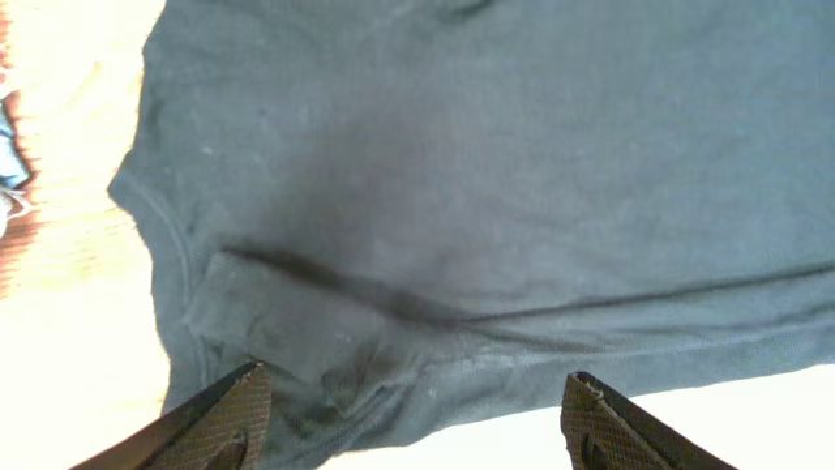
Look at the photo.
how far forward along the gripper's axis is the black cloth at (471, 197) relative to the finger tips 169 millimeters
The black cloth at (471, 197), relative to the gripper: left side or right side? right
